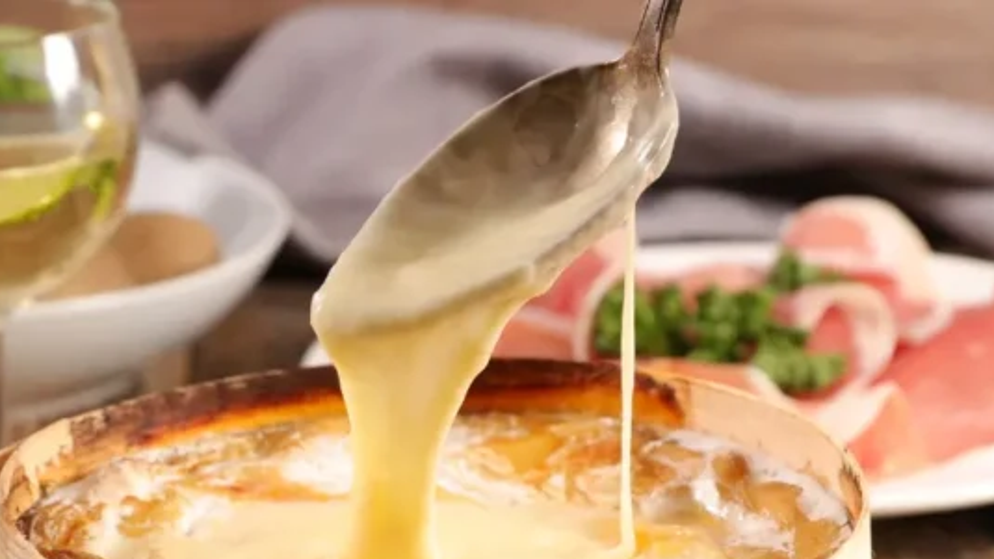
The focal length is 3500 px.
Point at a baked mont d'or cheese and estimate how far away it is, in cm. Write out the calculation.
Location: (482, 526)
Opposite edges: (25, 526), (846, 526)
Size in the image = 846 - 25 = 821 px
Physical size: about 15.5 cm
Depth = focal length * physical size / size in the image = 3500 * 15.5 / 821 = 66.1 cm
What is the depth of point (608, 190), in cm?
62.4
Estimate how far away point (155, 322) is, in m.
0.971
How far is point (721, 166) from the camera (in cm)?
119.5
